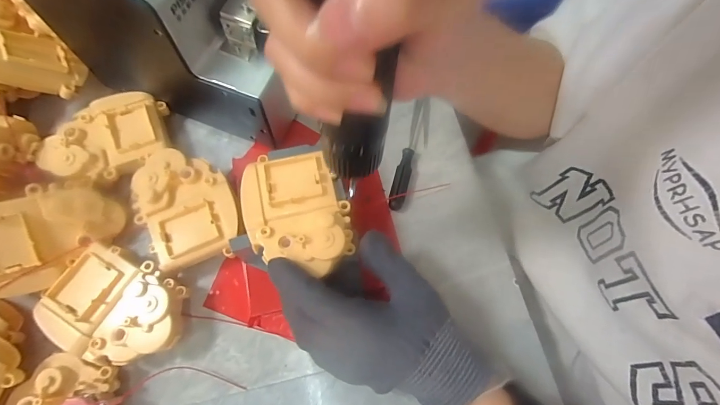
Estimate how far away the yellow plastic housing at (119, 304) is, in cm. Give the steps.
Edge pixels: (68, 267), (169, 347)
Actual size ≈ 9.7 cm
Apparent size = √((169 − 68)² + (347 − 267)²) = 129 px
Focal length ≈ 370 px
Depth = focal length × actual size / apparent size = 370 × 9.7 / 129 = 27.8 cm
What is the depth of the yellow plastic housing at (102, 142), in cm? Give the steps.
Edge pixels: (59, 176), (162, 101)
Actual size ≈ 10.9 cm
Apparent size = √((162 − 59)² + (176 − 101)²) = 127 px
Depth = focal length × actual size / apparent size = 370 × 10.9 / 127 = 31.8 cm
